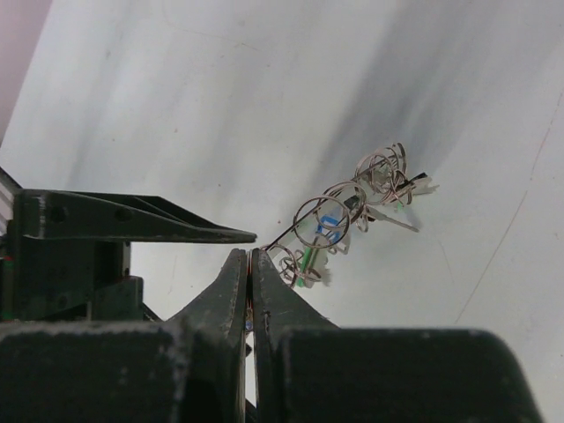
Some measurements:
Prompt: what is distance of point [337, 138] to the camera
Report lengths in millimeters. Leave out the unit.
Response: 345

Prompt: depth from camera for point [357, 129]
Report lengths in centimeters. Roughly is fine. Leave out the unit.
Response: 34

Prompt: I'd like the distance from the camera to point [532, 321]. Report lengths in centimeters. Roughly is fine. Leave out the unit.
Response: 28

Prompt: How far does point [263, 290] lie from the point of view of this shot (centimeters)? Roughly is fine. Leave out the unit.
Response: 10

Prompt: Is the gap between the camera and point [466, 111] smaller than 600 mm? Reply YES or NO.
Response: YES

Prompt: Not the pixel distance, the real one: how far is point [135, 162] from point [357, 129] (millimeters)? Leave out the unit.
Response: 271

